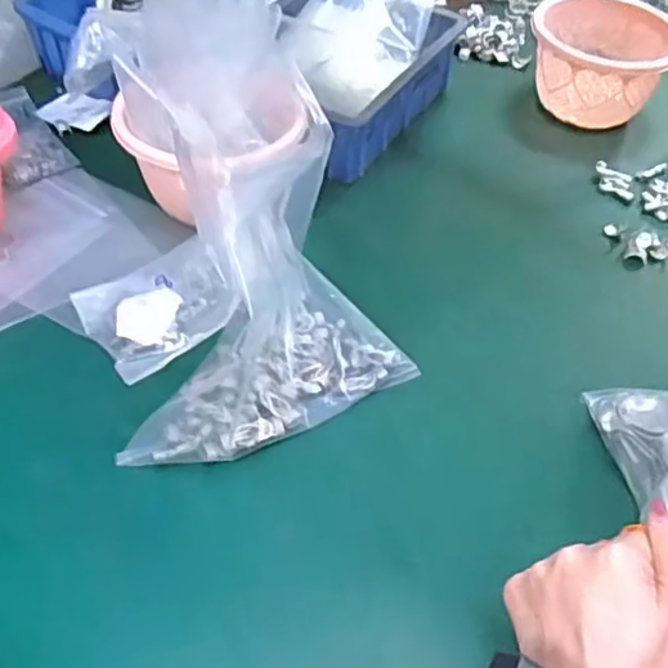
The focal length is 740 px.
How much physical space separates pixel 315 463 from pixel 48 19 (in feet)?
1.747

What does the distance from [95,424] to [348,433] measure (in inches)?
6.57

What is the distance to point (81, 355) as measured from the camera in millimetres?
532

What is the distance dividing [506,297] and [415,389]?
0.435ft

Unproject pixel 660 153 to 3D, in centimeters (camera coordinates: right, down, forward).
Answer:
(33.5, -18.3, 76.1)

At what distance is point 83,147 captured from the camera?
2.315ft

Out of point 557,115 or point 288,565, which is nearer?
point 288,565

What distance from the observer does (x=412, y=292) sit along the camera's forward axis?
1.992 feet

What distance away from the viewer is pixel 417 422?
51.9 cm

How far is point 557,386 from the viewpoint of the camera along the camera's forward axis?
21.66 inches

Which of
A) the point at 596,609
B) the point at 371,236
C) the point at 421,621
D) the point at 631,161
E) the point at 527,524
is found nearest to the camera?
the point at 596,609

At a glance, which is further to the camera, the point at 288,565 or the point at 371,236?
the point at 371,236

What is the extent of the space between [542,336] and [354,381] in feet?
0.543

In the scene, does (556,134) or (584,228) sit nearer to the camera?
(584,228)

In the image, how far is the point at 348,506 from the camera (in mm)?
476

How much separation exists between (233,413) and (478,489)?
0.559ft

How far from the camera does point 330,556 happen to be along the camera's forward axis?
451mm

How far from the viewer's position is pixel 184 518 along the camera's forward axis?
18.16 inches

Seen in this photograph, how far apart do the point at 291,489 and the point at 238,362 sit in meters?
0.098

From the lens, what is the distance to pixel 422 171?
0.726m

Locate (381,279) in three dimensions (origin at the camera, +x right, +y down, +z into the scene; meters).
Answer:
(0.040, -0.043, 0.614)

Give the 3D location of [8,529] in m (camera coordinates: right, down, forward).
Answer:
(-0.193, 0.117, 0.445)

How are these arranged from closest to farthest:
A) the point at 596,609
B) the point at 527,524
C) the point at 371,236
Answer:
the point at 596,609, the point at 527,524, the point at 371,236
